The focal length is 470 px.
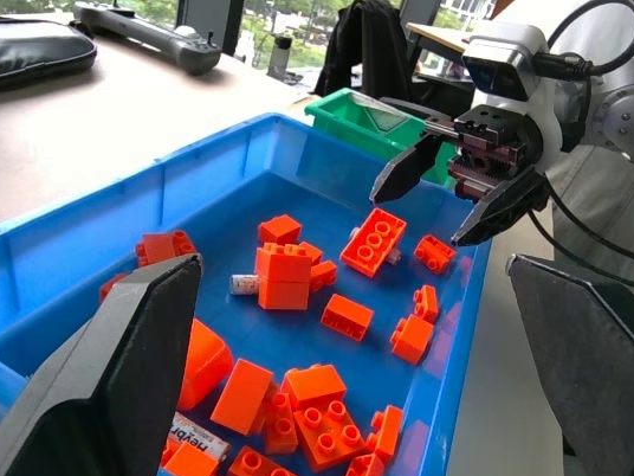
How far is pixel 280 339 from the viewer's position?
0.281 meters

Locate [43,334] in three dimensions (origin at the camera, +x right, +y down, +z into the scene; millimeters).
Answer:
(-140, 49, 234)

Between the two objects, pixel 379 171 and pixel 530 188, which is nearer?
pixel 530 188

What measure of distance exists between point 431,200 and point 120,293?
35.5cm

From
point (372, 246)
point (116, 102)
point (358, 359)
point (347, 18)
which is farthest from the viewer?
point (347, 18)

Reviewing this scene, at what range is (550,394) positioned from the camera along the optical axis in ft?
0.283

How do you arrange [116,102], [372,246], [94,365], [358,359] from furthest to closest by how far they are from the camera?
[116,102] > [372,246] > [358,359] > [94,365]

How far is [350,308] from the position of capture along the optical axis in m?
0.299

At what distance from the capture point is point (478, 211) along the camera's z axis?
0.290 m

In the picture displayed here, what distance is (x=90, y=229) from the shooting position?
0.255 meters

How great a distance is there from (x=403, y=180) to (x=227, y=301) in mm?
160

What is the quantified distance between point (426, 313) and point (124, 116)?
1.167 feet

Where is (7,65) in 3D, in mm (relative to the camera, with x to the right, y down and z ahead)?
(-294, -164, 440)

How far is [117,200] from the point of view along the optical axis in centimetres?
26.8

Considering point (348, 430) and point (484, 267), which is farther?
point (484, 267)

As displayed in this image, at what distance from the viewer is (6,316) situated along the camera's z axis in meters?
0.226

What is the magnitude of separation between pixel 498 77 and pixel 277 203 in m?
0.199

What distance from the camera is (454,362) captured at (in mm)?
225

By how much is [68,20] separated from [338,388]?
62.6 centimetres

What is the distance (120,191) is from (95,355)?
0.222m

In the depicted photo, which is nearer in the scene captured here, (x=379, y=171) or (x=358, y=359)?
(x=358, y=359)

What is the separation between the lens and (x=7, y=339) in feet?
0.741

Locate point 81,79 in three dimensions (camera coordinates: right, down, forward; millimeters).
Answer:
(-267, -178, 524)
